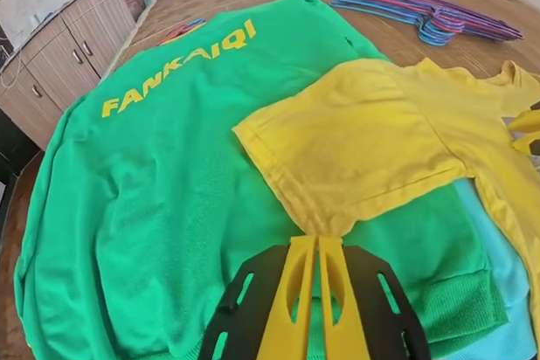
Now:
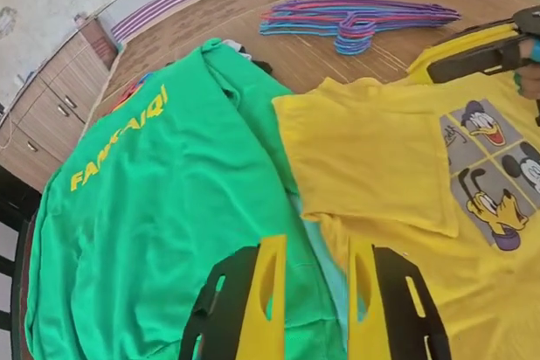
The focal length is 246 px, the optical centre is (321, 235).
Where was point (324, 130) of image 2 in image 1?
[445, 101]
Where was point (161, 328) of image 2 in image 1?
hidden
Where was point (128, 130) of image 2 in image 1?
[197, 57]
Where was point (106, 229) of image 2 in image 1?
[177, 149]
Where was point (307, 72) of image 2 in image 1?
[396, 49]
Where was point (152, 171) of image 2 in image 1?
[234, 100]
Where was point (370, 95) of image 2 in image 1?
[466, 84]
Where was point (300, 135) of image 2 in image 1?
[428, 98]
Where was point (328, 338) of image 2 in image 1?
[490, 286]
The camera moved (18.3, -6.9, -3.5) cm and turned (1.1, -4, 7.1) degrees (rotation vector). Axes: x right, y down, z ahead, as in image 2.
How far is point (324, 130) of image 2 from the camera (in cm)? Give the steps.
In image 1: (445, 101)
Lens distortion: too large to triangulate
Estimated depth ~ 34.8 cm
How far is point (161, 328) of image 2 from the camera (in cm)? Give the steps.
In image 1: hidden, so can't triangulate
Estimated depth ~ 27.1 cm
